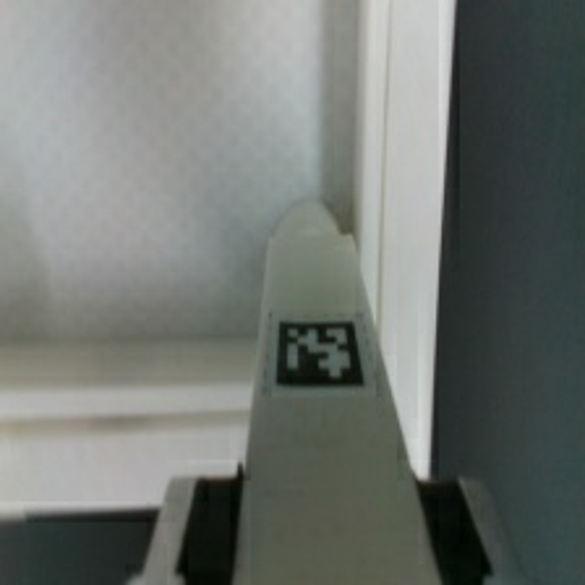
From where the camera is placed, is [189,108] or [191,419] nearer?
[191,419]

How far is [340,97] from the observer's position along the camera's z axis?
16.8 cm

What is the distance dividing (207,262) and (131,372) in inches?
1.62

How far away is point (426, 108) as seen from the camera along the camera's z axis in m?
0.14

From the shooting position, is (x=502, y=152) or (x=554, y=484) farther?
(x=554, y=484)

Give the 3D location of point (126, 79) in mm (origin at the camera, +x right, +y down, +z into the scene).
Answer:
(-68, -47, 166)

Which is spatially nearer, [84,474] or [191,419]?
[191,419]

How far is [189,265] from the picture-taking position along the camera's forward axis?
182 millimetres

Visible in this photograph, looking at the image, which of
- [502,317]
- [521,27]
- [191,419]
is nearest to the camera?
[191,419]

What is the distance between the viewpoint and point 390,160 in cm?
14.8

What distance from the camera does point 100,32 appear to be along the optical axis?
0.16 m

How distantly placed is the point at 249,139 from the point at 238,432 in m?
0.07

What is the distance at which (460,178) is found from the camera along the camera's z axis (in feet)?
0.58

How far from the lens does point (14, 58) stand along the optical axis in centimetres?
16.4

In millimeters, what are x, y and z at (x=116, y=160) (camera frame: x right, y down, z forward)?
(-75, -30, 173)

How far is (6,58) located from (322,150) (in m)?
0.13

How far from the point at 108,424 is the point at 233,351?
0.06 metres

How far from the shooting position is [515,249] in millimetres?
184

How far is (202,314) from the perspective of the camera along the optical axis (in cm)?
18.7

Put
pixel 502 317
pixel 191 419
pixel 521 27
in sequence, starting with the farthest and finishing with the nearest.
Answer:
pixel 502 317 > pixel 521 27 > pixel 191 419

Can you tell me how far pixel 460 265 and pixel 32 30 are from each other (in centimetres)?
18.6

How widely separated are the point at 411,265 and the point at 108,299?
131 millimetres

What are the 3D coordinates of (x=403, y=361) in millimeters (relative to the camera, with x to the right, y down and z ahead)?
(43, 17, 164)
